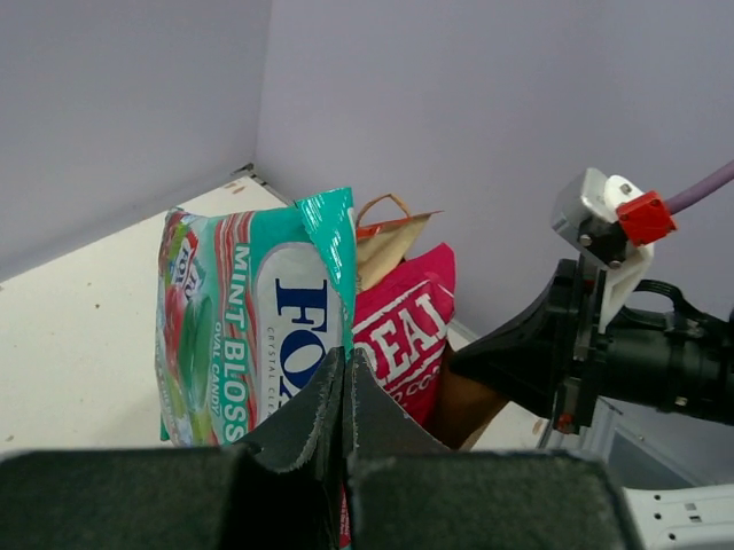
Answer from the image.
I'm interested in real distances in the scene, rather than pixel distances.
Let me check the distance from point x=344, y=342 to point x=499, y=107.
55.4 cm.
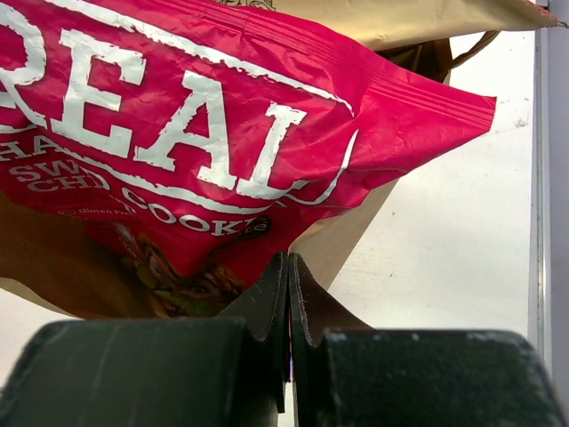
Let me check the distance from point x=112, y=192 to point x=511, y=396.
14.2 cm.
